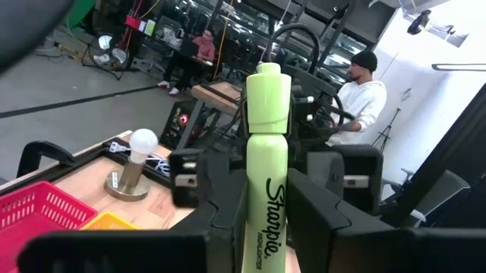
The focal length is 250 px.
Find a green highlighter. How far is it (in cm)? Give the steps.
Location: (269, 83)
Edge pixels: (246, 167), (287, 168)
Apparent size = sqrt((287 - 246)^2 + (168 - 167)^2) = 41 px
Actual size: about 1.5 cm
Distance from the camera = focal length * actual size / apparent size = 250 * 1.5 / 41 = 9.1 cm
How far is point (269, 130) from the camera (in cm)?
9.4
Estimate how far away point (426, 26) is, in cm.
372.7
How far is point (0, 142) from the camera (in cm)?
169.8
